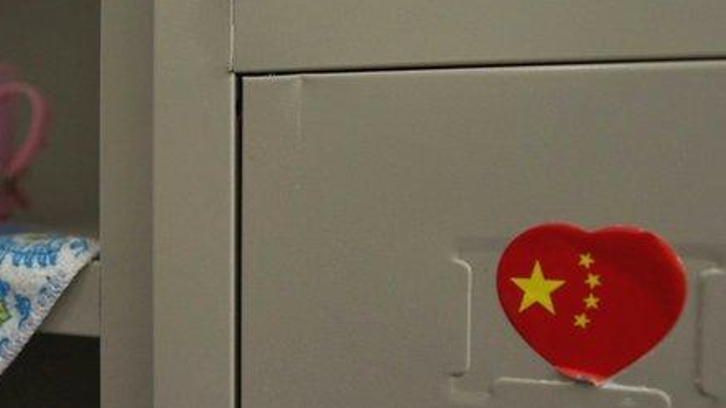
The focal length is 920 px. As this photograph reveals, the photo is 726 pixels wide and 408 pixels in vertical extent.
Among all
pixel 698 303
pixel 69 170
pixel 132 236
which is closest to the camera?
pixel 698 303

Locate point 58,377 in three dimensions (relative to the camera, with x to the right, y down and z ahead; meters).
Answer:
(-0.29, 0.17, 0.86)

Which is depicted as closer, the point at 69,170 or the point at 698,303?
the point at 698,303

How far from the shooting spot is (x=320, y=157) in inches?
16.0

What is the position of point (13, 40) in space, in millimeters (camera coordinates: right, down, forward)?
(-338, -159, 870)

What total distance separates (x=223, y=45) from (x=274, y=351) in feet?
0.46

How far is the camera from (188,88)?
0.42 meters

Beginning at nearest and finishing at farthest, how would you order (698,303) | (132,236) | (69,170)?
1. (698,303)
2. (132,236)
3. (69,170)

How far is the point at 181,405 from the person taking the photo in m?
0.43

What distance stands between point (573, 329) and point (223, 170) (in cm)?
17

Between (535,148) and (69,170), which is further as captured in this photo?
(69,170)

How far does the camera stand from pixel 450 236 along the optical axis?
1.29ft

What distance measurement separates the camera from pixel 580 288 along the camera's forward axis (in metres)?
0.38

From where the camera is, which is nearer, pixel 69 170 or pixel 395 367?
pixel 395 367

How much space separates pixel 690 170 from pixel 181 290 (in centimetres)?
23

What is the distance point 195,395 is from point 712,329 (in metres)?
0.22

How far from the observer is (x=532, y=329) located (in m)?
0.39

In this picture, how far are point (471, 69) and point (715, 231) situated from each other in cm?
11

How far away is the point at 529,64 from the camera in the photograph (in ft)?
1.25

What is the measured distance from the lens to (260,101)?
16.3 inches

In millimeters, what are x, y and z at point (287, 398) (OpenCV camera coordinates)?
(-35, 88, 417)

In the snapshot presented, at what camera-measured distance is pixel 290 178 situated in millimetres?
410

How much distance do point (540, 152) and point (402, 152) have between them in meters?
0.06
